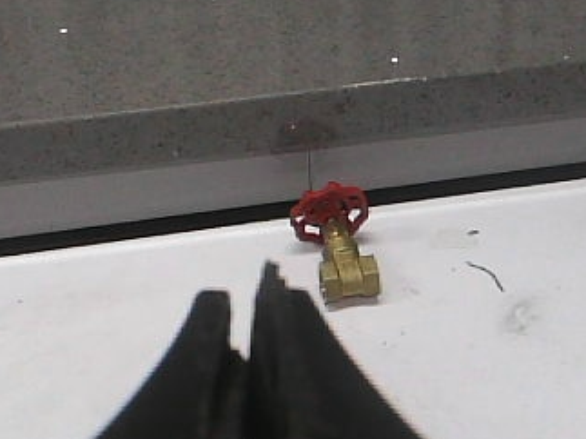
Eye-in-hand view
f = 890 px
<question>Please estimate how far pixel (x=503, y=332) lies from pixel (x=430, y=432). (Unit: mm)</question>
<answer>87mm</answer>
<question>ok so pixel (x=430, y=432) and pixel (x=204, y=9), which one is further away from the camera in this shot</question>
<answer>Pixel (x=204, y=9)</answer>
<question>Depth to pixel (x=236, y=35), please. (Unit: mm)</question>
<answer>650mm</answer>
